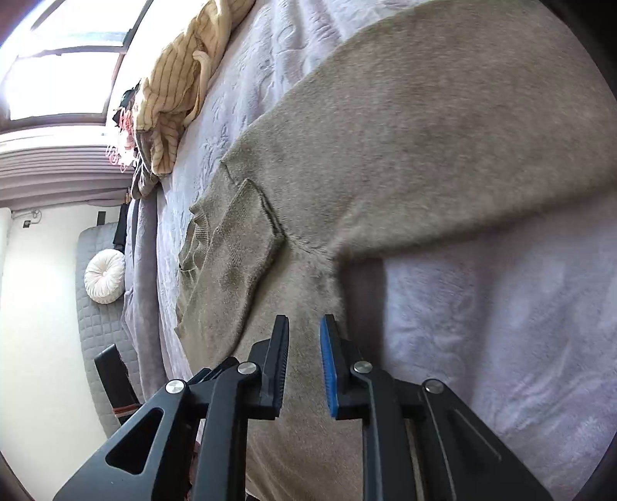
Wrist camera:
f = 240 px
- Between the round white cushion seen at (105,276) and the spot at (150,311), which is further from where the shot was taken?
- The round white cushion seen at (105,276).
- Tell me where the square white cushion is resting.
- The white cushion is round, not square, and it rests on a grey quilted surface at the left of the photo.
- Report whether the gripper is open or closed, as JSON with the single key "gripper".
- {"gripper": "open"}
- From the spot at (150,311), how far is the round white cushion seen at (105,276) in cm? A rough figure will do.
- roughly 93 centimetres
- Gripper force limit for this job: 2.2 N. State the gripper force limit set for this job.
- 2.2 N
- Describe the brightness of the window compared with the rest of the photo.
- Much brighter, overexposed to white.
